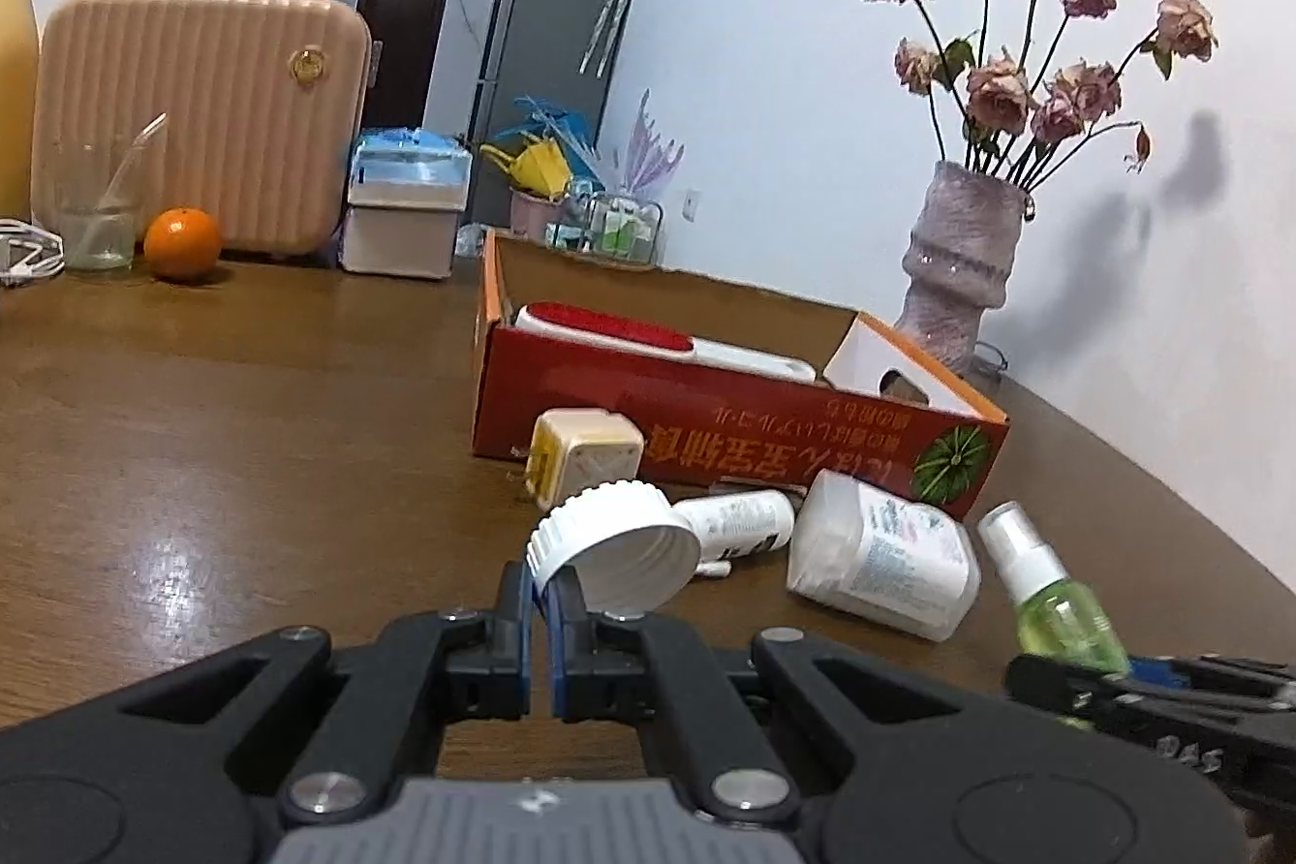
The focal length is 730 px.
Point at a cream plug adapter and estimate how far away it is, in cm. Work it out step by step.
Position in the image: (583, 457)
Opposite edges: (525, 469), (636, 427)
Size in pixels = √((636 − 525)² + (469 − 427)²) = 119 px
Real size ≈ 5.5 cm
Distance from the camera = focal length × real size / size in pixels = 730 × 5.5 / 119 = 33.7 cm
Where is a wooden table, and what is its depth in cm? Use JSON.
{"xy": [157, 455], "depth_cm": 30.0}
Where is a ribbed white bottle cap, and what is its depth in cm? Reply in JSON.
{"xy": [612, 547], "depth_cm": 14.5}
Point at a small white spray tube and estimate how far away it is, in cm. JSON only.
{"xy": [740, 518], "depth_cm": 30.3}
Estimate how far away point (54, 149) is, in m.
0.447
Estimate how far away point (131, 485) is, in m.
0.276
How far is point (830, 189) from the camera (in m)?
1.379
